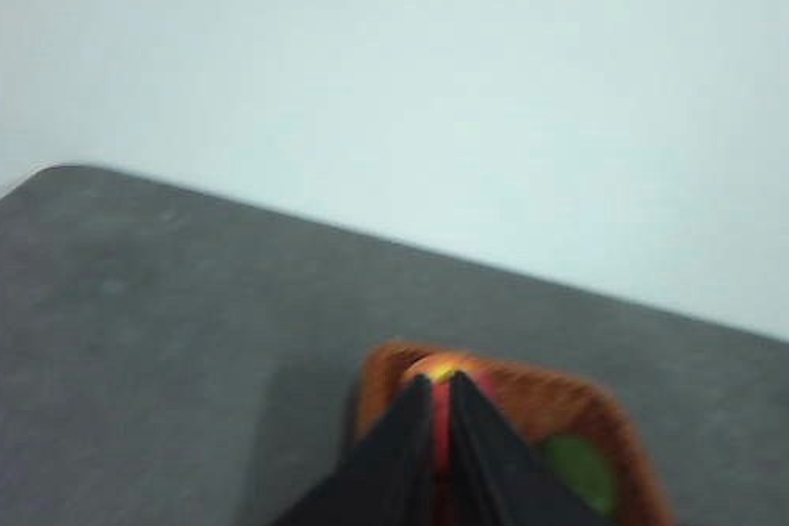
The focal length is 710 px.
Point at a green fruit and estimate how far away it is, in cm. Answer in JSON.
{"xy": [583, 468], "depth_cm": 44.5}
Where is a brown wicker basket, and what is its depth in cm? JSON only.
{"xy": [545, 403], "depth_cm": 52.9}
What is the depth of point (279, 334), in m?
0.58
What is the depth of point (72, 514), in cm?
37.7
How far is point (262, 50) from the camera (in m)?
0.70
